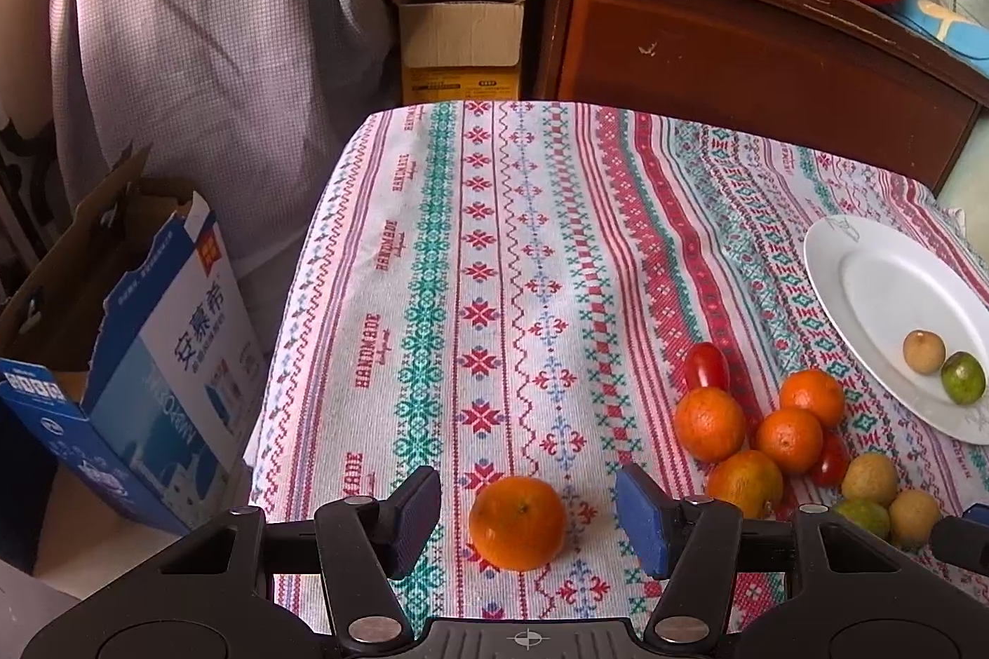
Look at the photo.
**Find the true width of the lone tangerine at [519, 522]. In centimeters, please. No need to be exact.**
3 cm

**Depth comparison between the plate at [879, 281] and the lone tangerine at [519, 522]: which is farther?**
The plate

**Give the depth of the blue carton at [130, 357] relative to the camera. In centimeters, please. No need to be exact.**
31 cm

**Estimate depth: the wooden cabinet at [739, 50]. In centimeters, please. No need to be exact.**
35 cm

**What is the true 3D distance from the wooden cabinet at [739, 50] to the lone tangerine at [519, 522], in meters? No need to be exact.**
0.40 m

